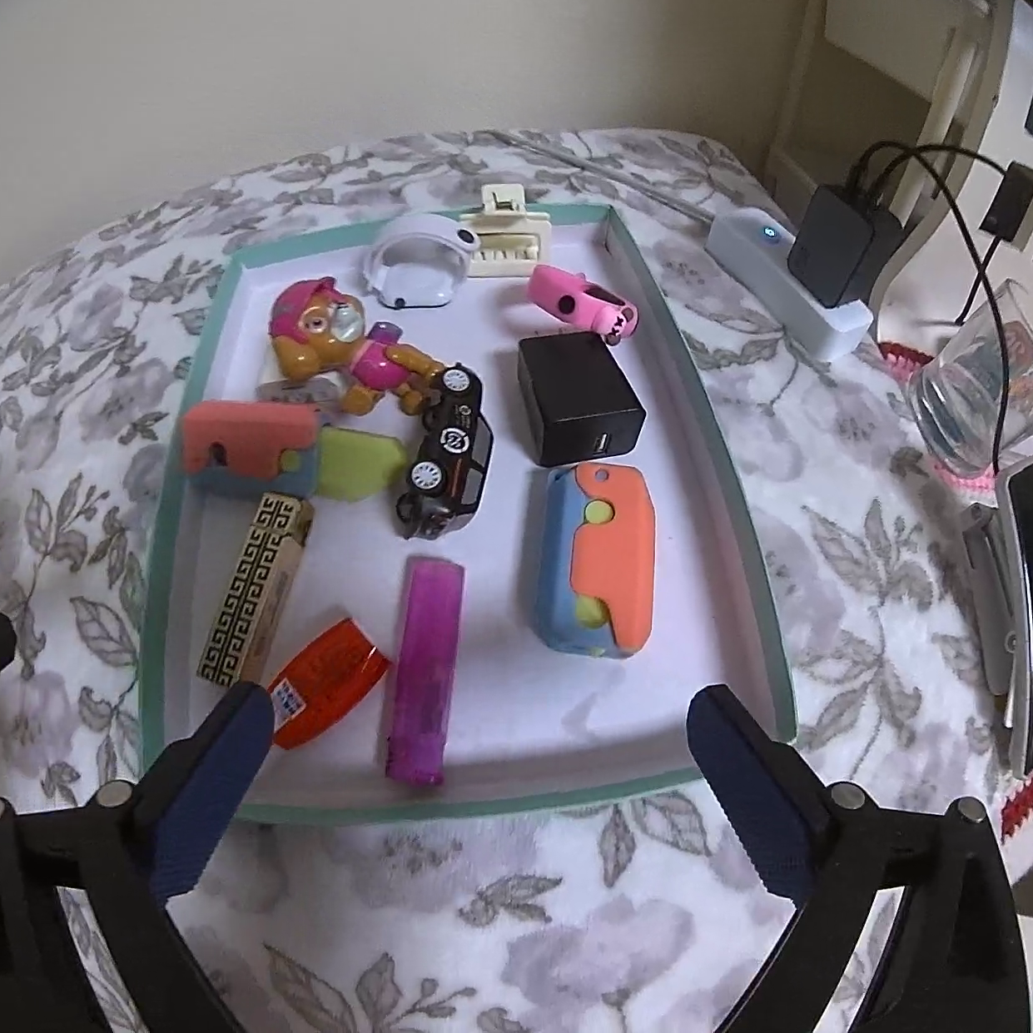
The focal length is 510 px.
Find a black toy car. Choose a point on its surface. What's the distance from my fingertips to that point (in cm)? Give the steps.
Where the fingertips would meet: pixel (479, 679), depth ~ 12.9 cm
Black toy car: pixel (447, 464), depth ~ 18.0 cm
Ahead = object depth - fingertip depth = 18.0 - 12.9 = 5.1 cm
Right of the fingertips ~ -1.1 cm
Down from the fingertips ~ -6.2 cm
Total distance = sqrt(ahead**2 + right**2 + down**2) = sqrt(5.1**2 + (-1.1)**2 + (-6.2)**2) = 8.1 cm
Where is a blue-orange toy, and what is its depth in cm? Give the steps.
Pixel: (601, 563)
Edge pixels: (539, 554), (655, 565)
Size in the image = sqrt((655 - 539)**2 + (565 - 554)**2) = 117 px
Actual size ~ 4.1 cm
Depth = focal length * actual size / size in the image = 510 * 4.1 / 117 = 17.9 cm
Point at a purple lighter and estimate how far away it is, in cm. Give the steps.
Pixel: (422, 667)
Edge pixels: (396, 668), (453, 675)
Size in the image = sqrt((453 - 396)**2 + (675 - 668)**2) = 57 px
Actual size ~ 2.0 cm
Depth = focal length * actual size / size in the image = 510 * 2.0 / 57 = 17.9 cm
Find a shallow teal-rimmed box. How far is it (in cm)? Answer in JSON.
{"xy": [689, 541], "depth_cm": 19.6}
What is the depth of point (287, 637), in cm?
19.0
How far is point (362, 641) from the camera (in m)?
0.167
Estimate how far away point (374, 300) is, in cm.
26.1
